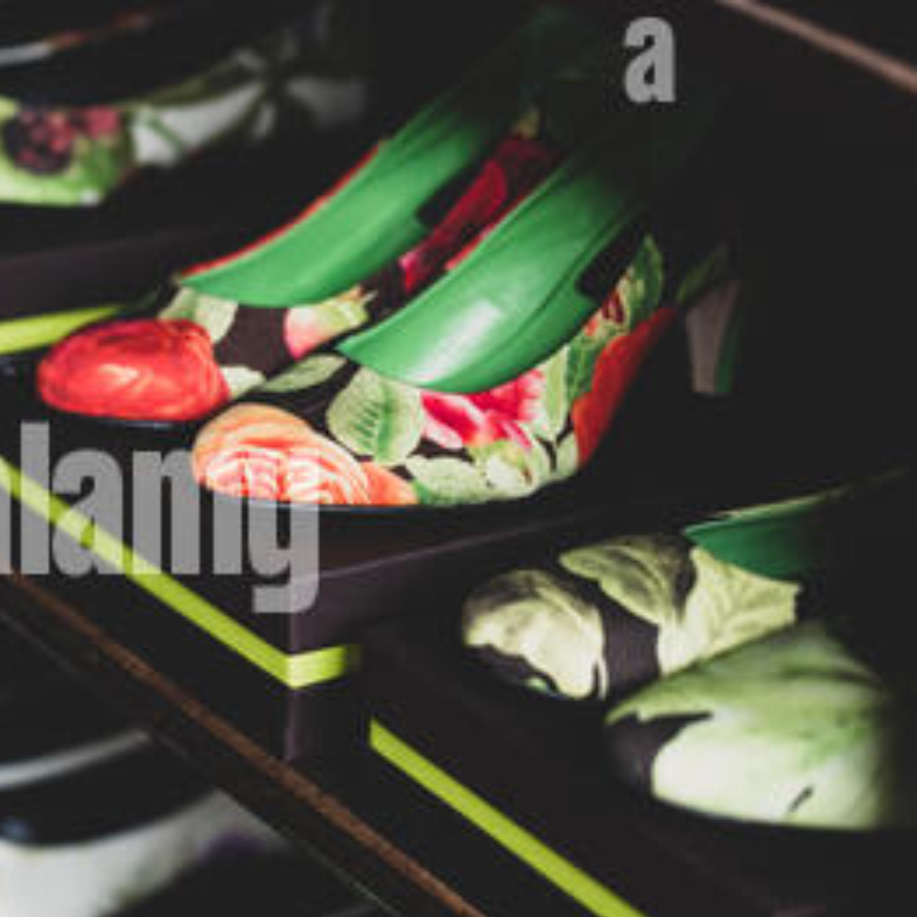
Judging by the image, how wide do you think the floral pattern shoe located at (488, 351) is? Approx. 6.9 cm
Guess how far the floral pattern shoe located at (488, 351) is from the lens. Approx. 118.5 cm
